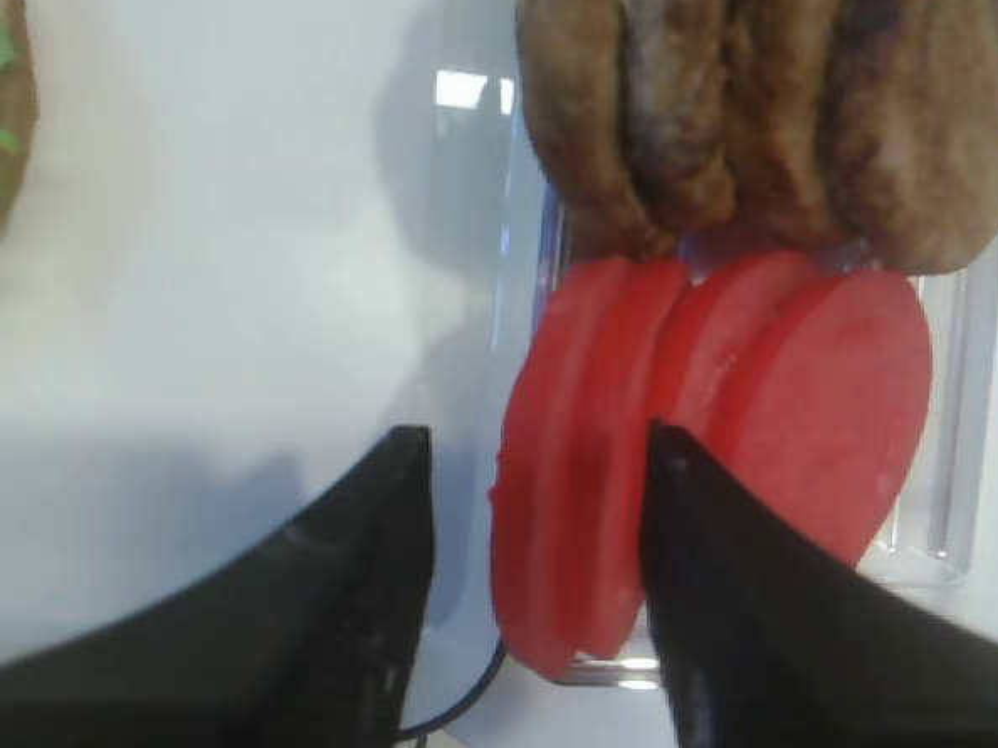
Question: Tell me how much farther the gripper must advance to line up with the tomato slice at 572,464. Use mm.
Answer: 13

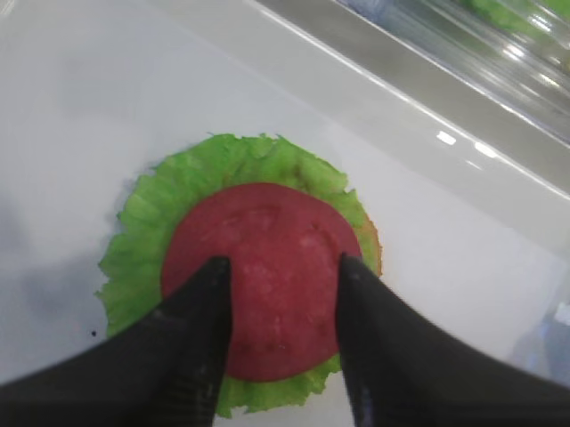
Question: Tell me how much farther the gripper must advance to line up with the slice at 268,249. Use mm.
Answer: 42

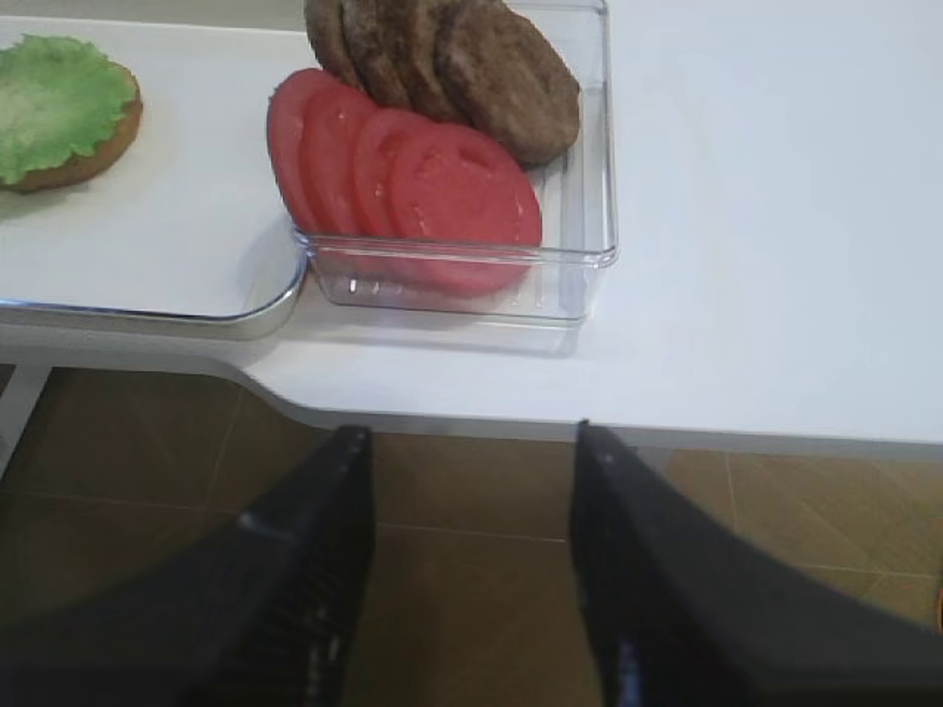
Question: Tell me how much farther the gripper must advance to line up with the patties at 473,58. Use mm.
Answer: 270

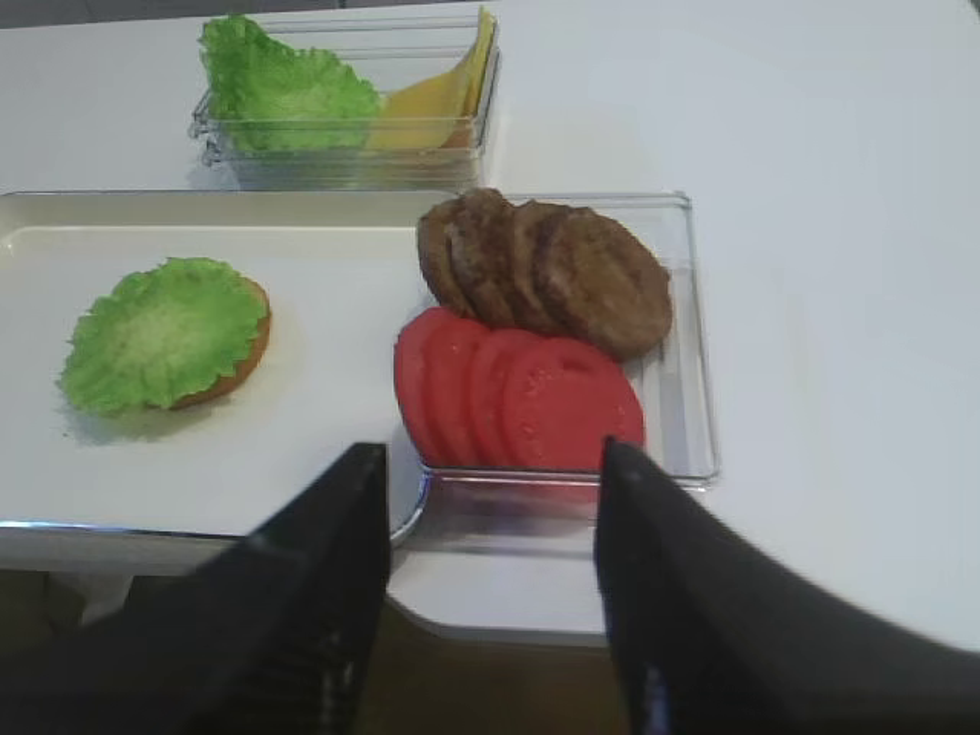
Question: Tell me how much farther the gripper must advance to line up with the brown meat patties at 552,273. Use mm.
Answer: 267

